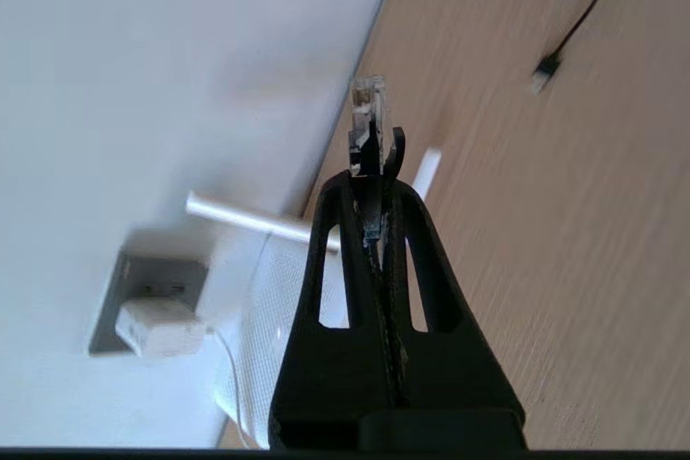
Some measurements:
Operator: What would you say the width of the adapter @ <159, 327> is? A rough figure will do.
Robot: approx. 5 cm
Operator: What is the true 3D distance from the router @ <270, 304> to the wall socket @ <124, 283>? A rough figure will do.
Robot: approx. 14 cm
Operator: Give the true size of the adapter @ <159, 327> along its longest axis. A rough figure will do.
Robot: approx. 7 cm
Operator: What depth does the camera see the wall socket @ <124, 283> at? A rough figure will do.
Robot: approx. 38 cm
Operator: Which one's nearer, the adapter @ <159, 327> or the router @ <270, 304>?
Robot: the adapter
